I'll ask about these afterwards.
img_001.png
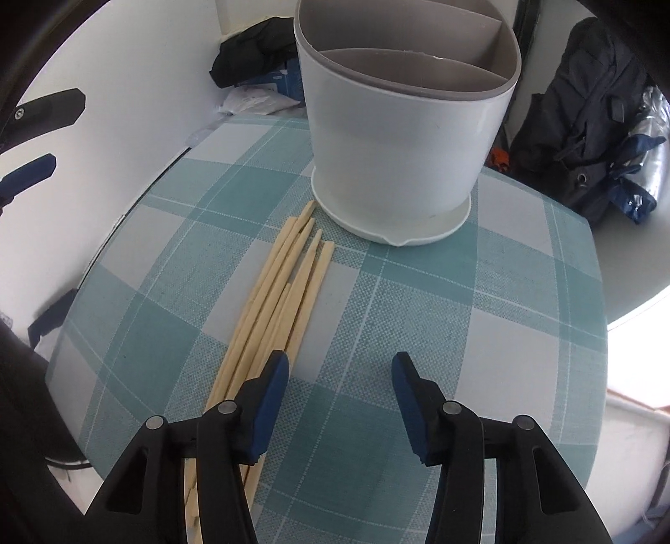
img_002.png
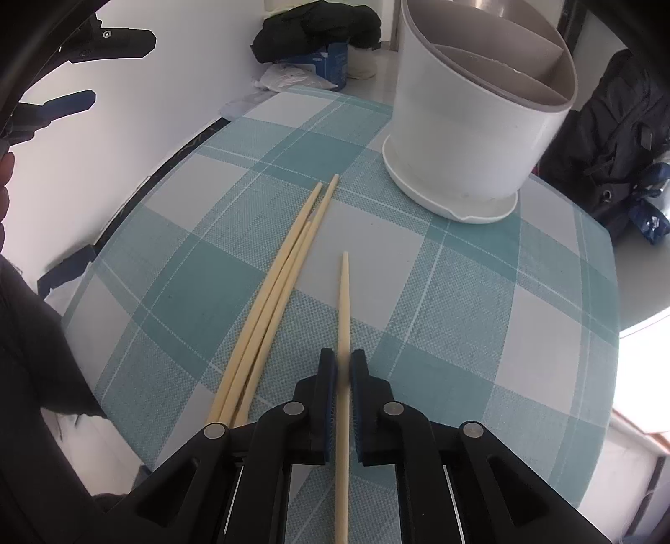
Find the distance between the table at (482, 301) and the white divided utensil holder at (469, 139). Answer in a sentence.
It comes to 97 millimeters.

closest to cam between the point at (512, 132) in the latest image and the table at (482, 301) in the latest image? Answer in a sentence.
The point at (512, 132) in the latest image is in front.

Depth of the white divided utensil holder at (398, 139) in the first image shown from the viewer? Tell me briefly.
Roughly 91 millimeters.

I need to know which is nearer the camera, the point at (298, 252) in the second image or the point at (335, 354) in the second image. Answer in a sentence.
The point at (335, 354) in the second image is closer.

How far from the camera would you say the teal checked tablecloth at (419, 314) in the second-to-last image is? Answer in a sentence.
The camera is 142 millimeters from the teal checked tablecloth at (419, 314) in the second-to-last image.

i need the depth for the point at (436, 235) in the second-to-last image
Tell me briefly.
Estimated at 147 millimeters.

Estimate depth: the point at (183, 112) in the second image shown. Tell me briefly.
Depth: 655 millimeters.

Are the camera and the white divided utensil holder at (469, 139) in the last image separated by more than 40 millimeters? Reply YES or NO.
YES.

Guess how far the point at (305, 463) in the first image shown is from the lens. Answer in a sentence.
It's about 106 millimeters away.

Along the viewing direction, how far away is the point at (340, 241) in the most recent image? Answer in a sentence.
The depth is 159 millimeters.

